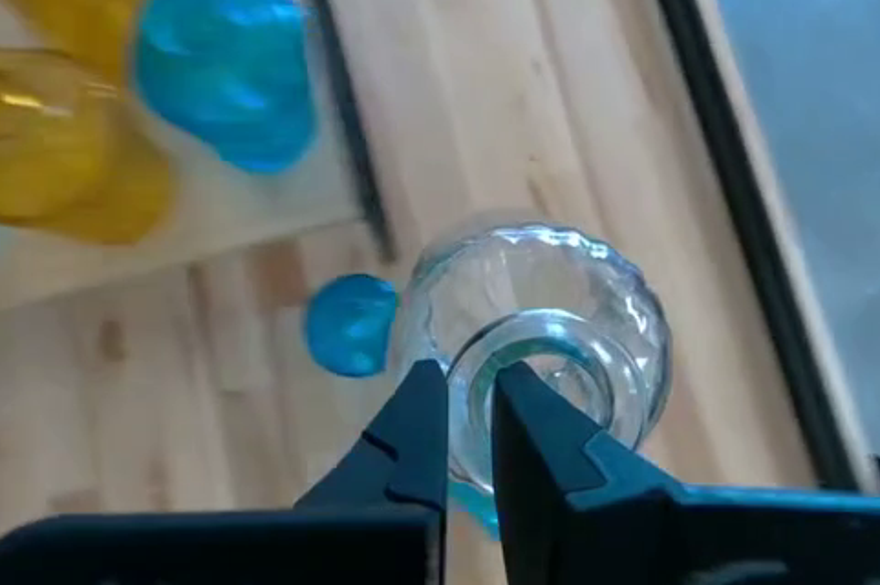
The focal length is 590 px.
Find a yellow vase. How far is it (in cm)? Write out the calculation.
Location: (52, 163)
Endpoints: (33, 225), (69, 59)
Apparent size = sqrt((69 - 33)^2 + (225 - 59)^2) = 170 px
Actual size ≈ 6.7 cm
Distance = focal length * actual size / apparent size = 590 * 6.7 / 170 = 23.3 cm
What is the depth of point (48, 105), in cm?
21.9
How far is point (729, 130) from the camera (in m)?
0.44
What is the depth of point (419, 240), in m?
0.45
